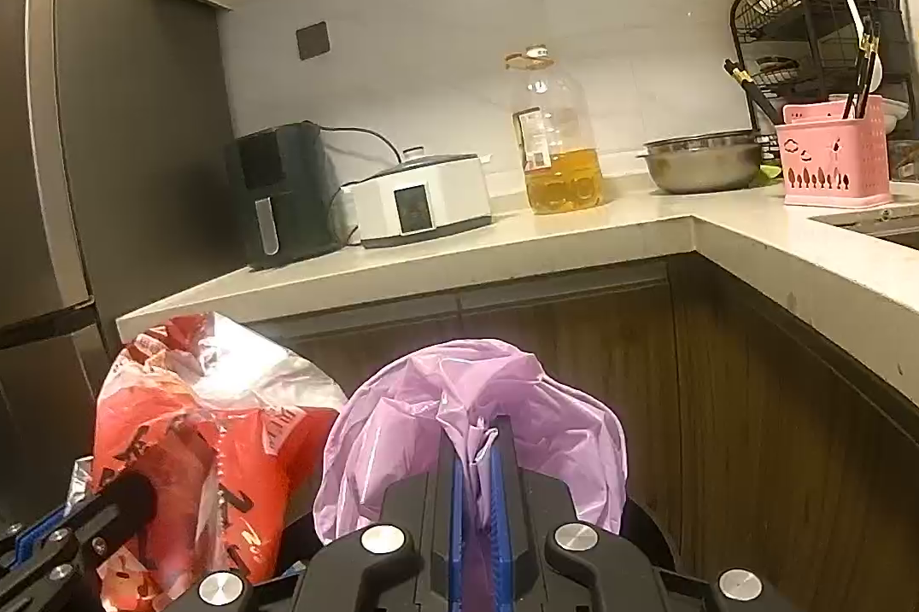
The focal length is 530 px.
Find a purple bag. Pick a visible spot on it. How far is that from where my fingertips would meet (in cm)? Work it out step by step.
Where the fingertips would meet: at (478, 453), depth: about 12.9 cm
Purple bag: at (478, 399), depth: about 12.5 cm
Ahead = object depth - fingertip depth = 12.5 - 12.9 = -0.4 cm
Right of the fingertips: about 0.0 cm
Down from the fingertips: about -1.5 cm
Distance = sqrt(ahead^2 + right^2 + down^2) = sqrt((-0.4)^2 + 0.0^2 + (-1.5)^2) = 1.6 cm
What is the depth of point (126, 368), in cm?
15.4
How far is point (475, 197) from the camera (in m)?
0.996
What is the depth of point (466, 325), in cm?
75.0
